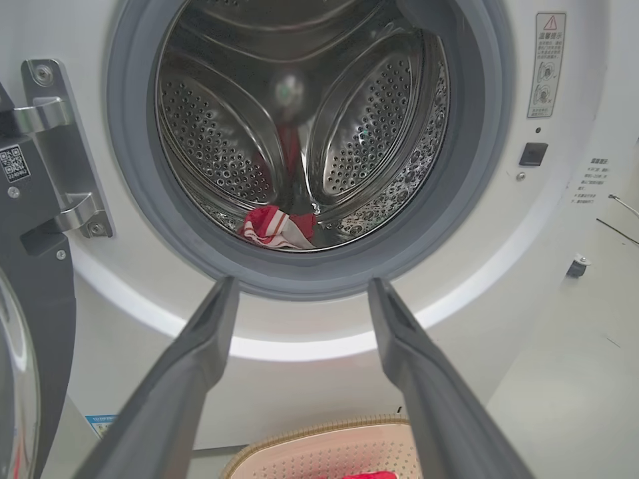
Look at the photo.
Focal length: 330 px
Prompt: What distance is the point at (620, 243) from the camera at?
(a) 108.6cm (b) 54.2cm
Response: a

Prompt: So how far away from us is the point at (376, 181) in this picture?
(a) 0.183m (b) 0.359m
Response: b

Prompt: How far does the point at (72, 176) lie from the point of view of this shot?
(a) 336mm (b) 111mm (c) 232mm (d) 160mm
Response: c

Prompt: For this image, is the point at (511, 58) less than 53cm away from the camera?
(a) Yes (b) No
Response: a

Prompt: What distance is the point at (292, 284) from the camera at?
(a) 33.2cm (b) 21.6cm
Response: a

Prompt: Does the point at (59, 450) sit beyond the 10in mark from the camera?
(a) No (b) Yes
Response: b

